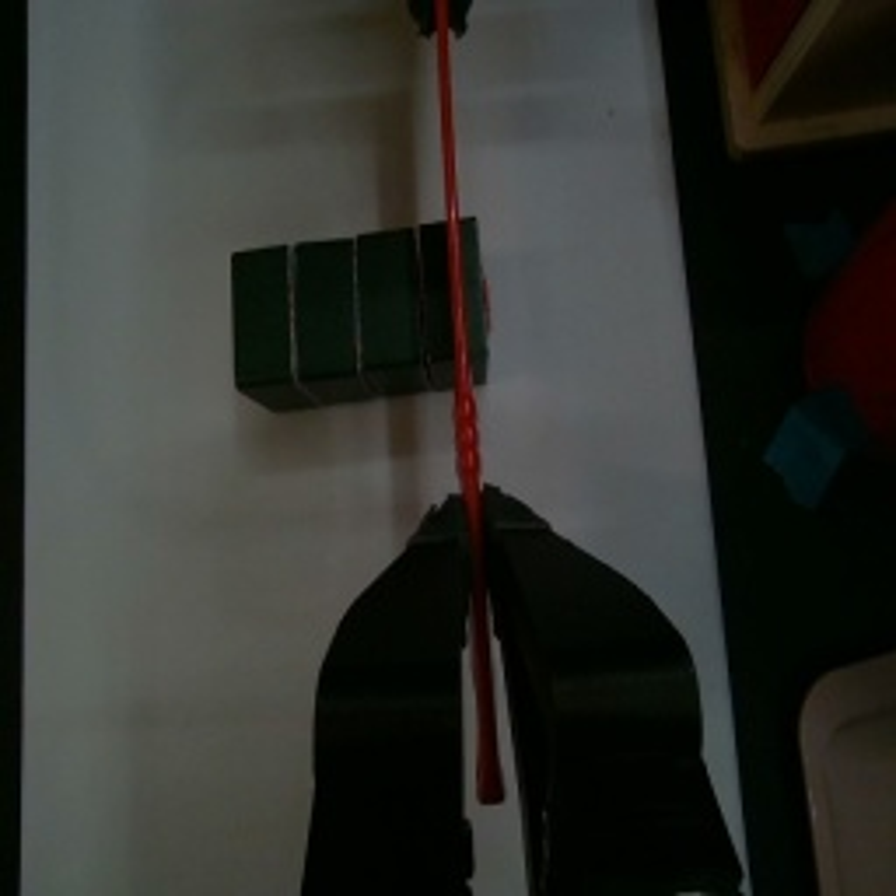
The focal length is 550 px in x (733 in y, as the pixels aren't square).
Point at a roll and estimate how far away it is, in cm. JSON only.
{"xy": [344, 309], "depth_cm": 15.9}
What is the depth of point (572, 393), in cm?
18.9
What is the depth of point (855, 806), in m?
0.168
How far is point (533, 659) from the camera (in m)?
0.081
